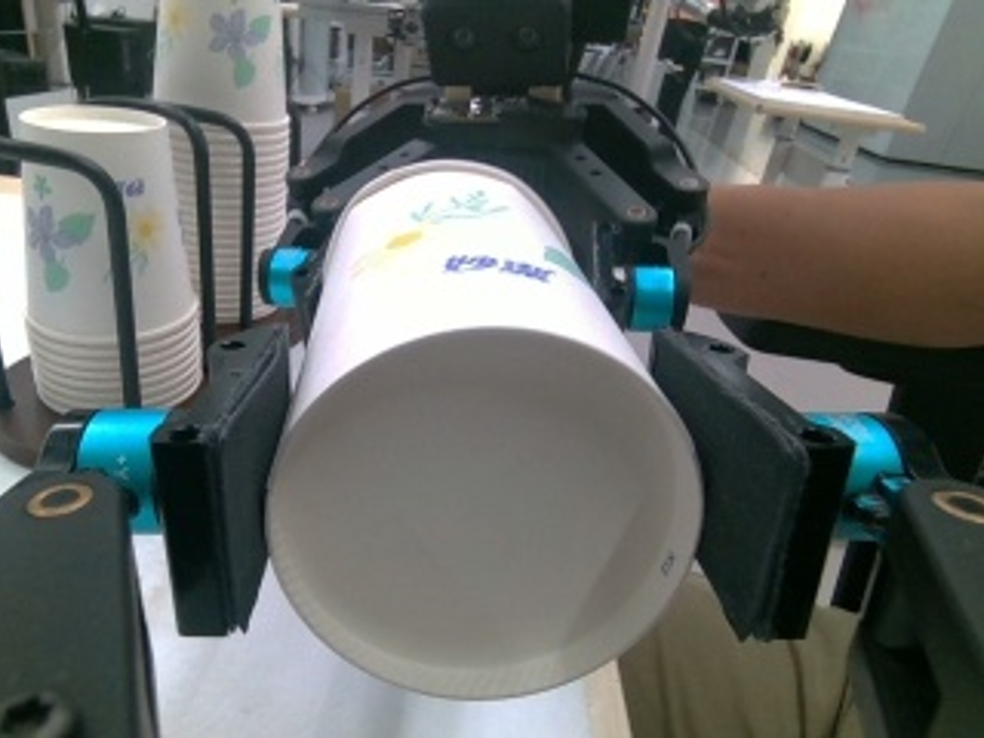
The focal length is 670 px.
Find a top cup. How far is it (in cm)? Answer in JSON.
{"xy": [219, 69], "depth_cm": 31.1}
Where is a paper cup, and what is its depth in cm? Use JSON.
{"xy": [487, 502], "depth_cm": 8.0}
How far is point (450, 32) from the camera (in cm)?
19.2
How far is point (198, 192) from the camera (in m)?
0.288
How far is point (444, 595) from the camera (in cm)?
8.5
